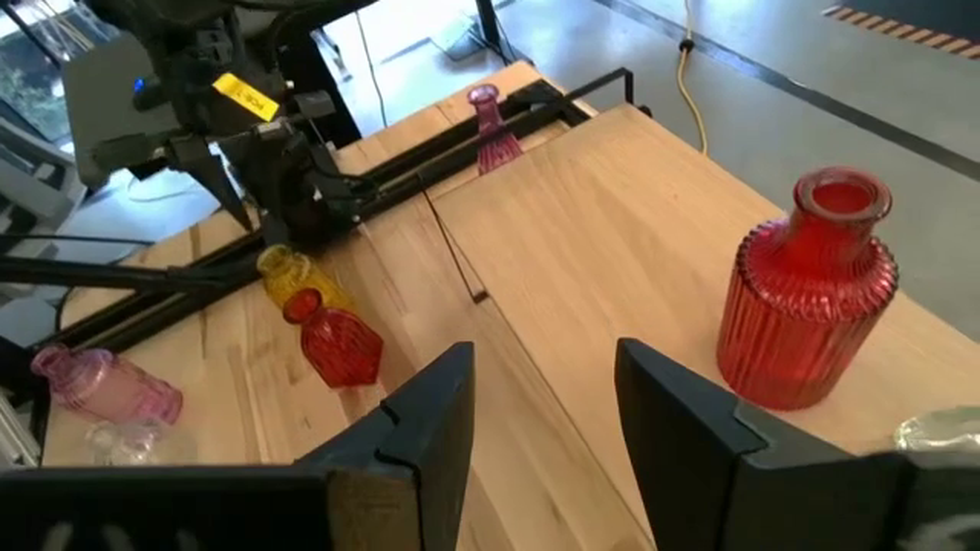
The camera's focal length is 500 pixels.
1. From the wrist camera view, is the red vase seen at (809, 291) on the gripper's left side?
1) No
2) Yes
1)
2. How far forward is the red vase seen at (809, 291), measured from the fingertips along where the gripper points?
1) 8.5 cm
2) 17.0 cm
1)
